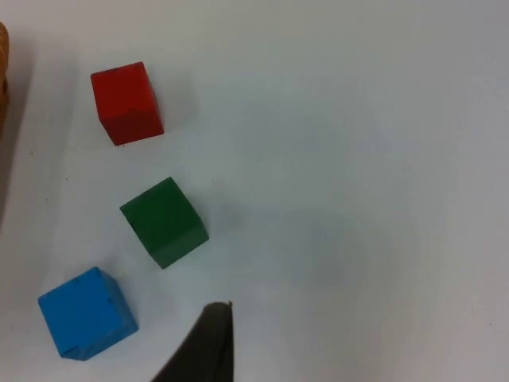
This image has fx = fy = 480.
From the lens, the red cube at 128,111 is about 42.8 cm away.
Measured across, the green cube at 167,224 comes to 4.8 cm.
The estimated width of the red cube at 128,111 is 5.1 cm.
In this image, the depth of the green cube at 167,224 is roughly 38.6 cm.
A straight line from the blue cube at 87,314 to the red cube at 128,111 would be 17.7 cm long.
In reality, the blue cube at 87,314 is 6.0 cm wide.
